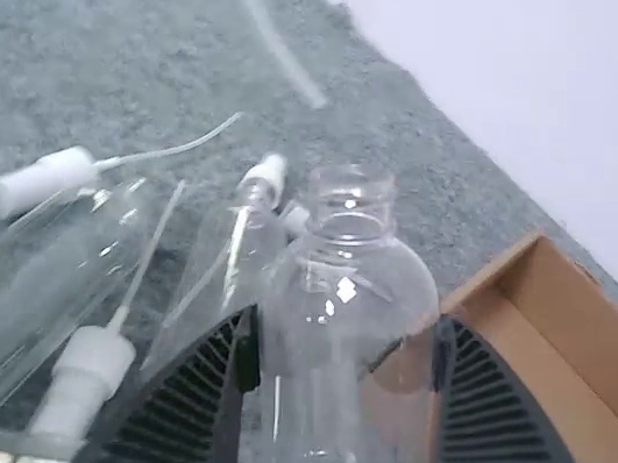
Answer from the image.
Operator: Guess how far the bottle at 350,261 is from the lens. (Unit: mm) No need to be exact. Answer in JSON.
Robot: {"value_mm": 119}
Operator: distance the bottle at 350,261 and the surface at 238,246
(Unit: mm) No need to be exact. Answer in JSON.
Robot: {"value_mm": 145}
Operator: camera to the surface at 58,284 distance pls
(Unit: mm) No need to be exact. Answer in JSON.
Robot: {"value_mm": 216}
